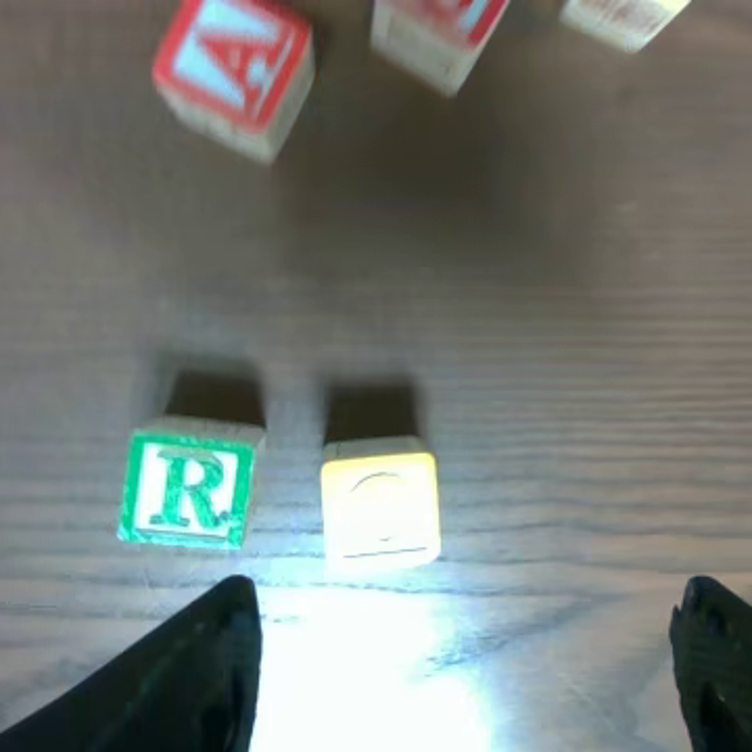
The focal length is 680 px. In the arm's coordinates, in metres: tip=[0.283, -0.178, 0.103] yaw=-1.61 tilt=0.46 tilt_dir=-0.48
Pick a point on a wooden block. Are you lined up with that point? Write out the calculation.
Wooden block: pixel (381, 473)
Where the gripper would land: (391, 492)
Offset right in the picture ≈ -0.002 m
Offset up in the picture ≈ 0.005 m
Picture right, in the arm's axes = (cos(yaw), sin(yaw)) = (cos(-1.61), sin(-1.61)) = (-0.039, -0.999)
Picture up, in the arm's axes = (-sin(yaw), cos(yaw)) = (0.999, -0.039)
Move = offset right * picture right + offset up * picture up = -0.002 * (-0.039, -0.999) + 0.005 * (0.999, -0.039) = (0.005, 0.002) m
Goal = tip + move = (0.283, -0.178) + (0.005, 0.002) = (0.288, -0.176) m
Distance to move = sqrt(0.005^2 + 0.002^2) = 0.005 m
Lined up (within 0.02 m)? 0.005 < 0.02, so yes
